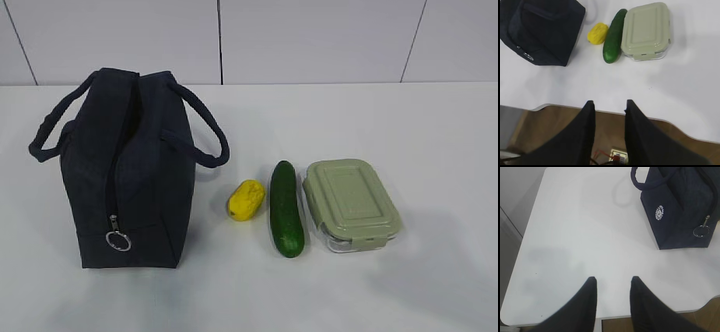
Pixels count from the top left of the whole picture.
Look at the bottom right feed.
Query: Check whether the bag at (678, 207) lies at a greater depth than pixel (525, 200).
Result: No
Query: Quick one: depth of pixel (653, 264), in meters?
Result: About 0.393m
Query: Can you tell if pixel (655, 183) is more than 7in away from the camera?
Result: Yes
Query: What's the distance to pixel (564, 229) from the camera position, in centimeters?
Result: About 47.7cm
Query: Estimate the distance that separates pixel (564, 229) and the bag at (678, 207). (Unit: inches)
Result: About 11.9in
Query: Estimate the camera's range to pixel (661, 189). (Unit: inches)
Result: About 15.0in
